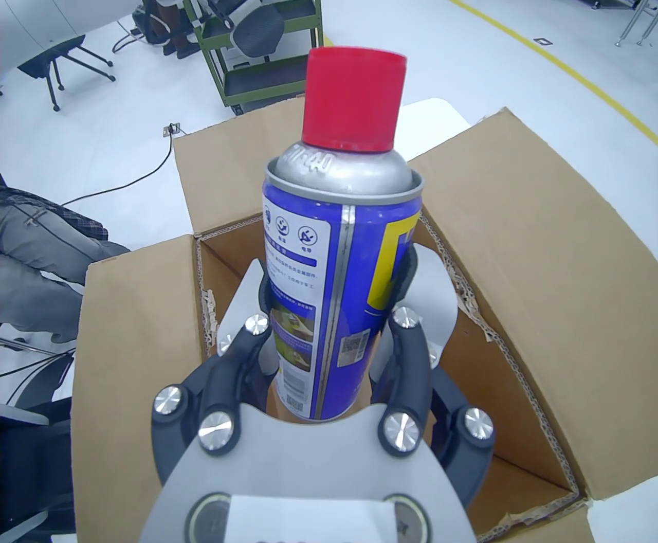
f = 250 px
the depth at the open box at pixel <513, 231> in centimetres?
Answer:
19.6 centimetres.
I'm trying to tell which is farther from the camera, the spot at pixel <282, 306> or the spot at pixel <298, 162>.
Answer:
The spot at pixel <282, 306>.
Where along the depth axis is the spot at pixel <467, 102>, counting from the camera in centimetres?
Answer:
136.1 centimetres.
Tell me how far it is between the spot at pixel <538, 246> and the spray can at pixel <336, 221>. In centimetres, please.
Answer:
20.0 centimetres.
please estimate depth for the spot at pixel <588, 230>
In centimetres, please.
Answer:
17.4 centimetres.
